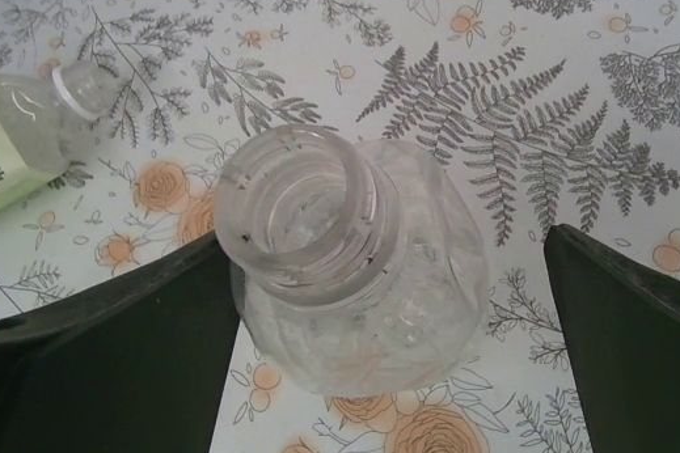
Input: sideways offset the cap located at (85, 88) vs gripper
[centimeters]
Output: 16.1 to the left
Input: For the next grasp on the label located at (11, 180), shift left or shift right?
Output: left
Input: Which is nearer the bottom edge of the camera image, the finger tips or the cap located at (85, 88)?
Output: The finger tips.
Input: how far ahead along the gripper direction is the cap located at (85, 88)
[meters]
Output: 0.116
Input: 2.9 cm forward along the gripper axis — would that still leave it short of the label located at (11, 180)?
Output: Yep.
